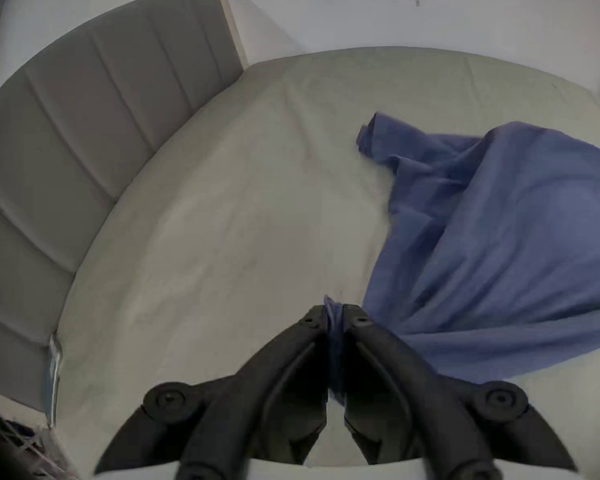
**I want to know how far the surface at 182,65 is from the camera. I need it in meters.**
0.439 m

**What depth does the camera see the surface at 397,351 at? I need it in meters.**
0.070 m

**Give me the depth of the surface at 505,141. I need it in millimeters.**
154 mm

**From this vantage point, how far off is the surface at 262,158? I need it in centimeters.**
32.8 cm

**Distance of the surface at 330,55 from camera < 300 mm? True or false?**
false

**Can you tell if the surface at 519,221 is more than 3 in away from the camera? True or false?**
true

